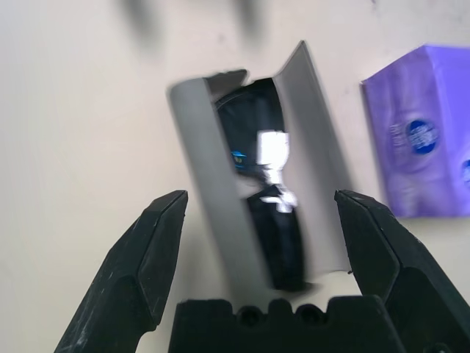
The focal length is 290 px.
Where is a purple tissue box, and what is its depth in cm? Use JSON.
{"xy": [418, 97], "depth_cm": 20.3}
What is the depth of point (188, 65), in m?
0.205
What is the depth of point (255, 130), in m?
0.192
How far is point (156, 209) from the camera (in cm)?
10.1
